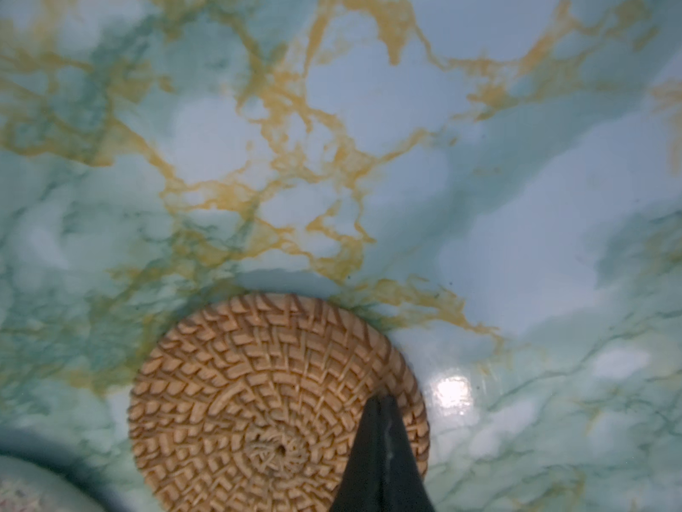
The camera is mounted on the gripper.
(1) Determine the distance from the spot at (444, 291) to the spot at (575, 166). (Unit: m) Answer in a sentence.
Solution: They're about 0.051 m apart.
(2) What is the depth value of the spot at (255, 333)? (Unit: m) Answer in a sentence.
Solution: Its depth is about 0.095 m.
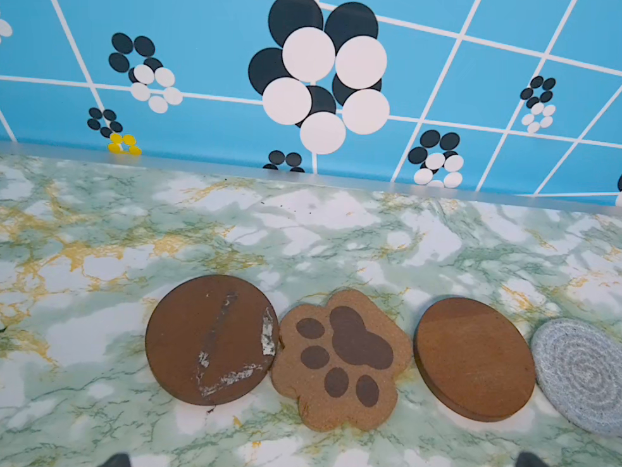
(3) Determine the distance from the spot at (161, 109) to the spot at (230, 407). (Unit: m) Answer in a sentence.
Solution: They're about 0.325 m apart.
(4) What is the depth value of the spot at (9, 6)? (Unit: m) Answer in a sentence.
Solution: Its depth is about 0.412 m.
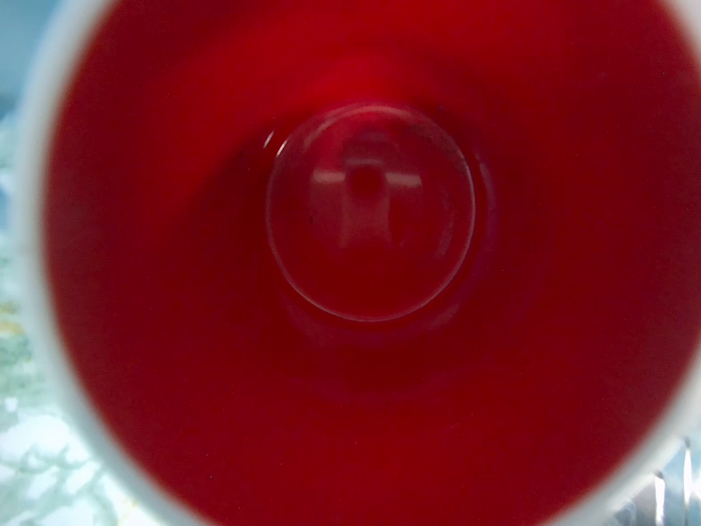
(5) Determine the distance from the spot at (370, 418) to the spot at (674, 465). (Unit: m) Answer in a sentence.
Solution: They're about 0.309 m apart.
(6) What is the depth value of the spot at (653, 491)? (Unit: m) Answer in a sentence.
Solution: Its depth is about 0.228 m.
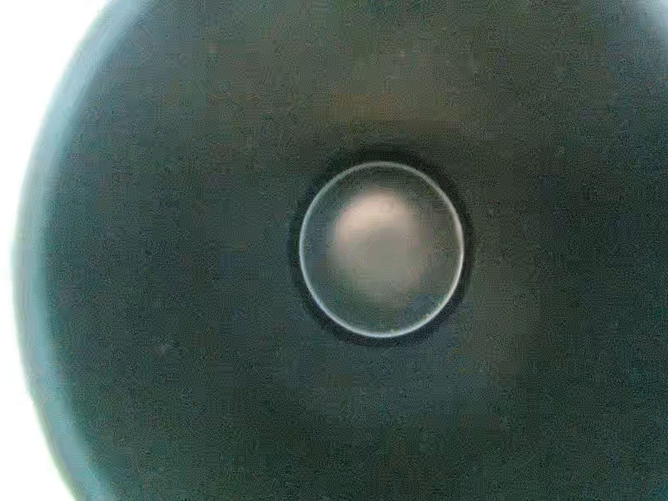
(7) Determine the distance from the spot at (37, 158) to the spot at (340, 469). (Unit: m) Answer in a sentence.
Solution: They're about 0.076 m apart.
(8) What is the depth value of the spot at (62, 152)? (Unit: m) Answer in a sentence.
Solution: Its depth is about 0.050 m.
